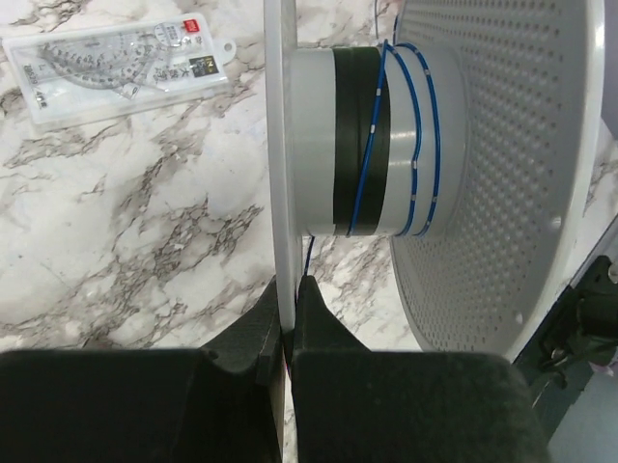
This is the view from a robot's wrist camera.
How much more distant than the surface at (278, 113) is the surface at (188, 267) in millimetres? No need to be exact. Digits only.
270
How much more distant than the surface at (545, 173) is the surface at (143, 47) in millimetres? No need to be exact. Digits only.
249
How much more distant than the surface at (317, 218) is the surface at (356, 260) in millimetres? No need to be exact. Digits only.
276
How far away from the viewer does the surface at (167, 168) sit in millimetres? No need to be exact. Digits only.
361
